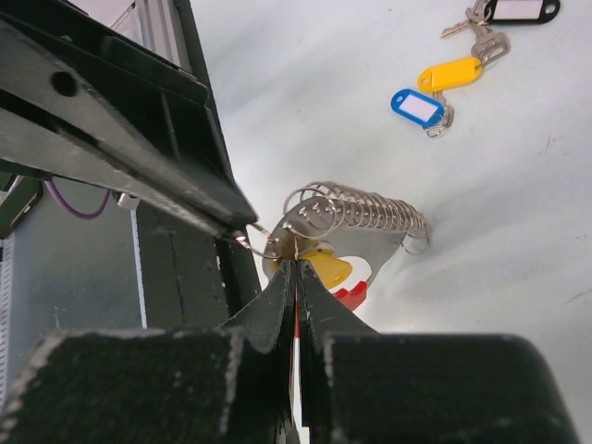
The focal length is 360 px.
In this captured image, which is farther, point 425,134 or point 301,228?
point 425,134

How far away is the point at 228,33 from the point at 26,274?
519 millimetres

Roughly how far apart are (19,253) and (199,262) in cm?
46.7

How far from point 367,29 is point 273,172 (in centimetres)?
16.3

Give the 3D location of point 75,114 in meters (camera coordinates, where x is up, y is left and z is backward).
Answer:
(0.039, 0.080, -0.127)

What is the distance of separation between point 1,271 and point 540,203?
0.838 metres

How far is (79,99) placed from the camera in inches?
4.95

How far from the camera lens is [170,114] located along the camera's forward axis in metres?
0.159

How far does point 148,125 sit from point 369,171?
19.6 centimetres

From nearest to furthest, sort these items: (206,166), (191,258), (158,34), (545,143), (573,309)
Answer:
1. (206,166)
2. (573,309)
3. (545,143)
4. (191,258)
5. (158,34)

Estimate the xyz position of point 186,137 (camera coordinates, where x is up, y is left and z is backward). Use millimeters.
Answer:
(39, 51, -163)

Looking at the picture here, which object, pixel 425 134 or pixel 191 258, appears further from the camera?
pixel 191 258

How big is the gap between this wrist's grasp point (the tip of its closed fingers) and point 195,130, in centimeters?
8.0

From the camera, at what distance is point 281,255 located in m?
0.145

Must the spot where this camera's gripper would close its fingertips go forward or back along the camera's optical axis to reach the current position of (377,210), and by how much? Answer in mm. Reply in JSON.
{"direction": "forward", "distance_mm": 26}

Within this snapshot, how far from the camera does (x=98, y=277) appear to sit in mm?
485

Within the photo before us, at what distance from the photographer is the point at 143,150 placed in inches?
5.05

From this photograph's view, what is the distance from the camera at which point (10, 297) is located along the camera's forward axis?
2.039ft

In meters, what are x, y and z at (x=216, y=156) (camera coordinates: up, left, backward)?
(0.030, 0.037, -0.160)

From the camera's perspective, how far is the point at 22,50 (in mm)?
119

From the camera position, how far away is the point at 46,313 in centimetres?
54.0

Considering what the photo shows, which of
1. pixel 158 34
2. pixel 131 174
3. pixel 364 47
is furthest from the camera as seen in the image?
pixel 158 34

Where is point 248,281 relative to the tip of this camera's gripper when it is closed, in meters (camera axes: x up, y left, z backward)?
(-0.040, 0.050, -0.211)

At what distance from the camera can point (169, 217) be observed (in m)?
0.427

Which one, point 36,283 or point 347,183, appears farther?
point 36,283

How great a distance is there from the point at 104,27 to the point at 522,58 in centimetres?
27.1

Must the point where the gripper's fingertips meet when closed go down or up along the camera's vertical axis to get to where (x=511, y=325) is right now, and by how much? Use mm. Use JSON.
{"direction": "down", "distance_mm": 48}
